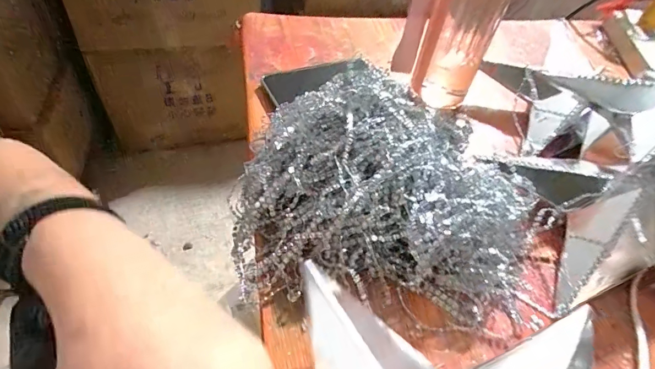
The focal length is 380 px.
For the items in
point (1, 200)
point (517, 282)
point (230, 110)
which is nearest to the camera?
point (1, 200)

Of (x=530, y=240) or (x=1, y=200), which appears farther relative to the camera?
(x=530, y=240)

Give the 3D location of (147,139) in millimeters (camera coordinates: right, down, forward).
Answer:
(-207, -52, 438)

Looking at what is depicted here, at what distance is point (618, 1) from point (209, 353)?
2.652ft

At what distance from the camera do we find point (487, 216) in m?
0.287

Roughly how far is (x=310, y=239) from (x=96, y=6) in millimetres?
217

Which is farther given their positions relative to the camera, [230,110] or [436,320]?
[230,110]

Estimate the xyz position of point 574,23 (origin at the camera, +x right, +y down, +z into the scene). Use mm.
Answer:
(441, -287, 679)

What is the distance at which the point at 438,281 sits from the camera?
0.296 m

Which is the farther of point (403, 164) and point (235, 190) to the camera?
point (235, 190)

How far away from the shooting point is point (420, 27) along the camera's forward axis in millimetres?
439

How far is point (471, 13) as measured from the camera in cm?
40.0

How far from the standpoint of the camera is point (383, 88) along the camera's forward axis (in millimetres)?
319

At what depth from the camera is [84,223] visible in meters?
0.208

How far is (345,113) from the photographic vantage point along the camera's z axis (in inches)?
12.21

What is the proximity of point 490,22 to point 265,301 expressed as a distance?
35.7cm

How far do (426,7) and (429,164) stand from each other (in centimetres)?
21.4

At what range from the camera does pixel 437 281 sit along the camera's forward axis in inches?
11.67

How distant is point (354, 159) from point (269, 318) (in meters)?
0.134

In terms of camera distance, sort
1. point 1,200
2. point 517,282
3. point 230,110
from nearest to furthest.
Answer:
point 1,200 < point 517,282 < point 230,110

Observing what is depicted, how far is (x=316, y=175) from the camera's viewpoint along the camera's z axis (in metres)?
0.305

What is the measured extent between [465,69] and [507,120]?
0.081 m

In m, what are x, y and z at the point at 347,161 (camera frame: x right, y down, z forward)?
(0.016, -0.018, 0.294)
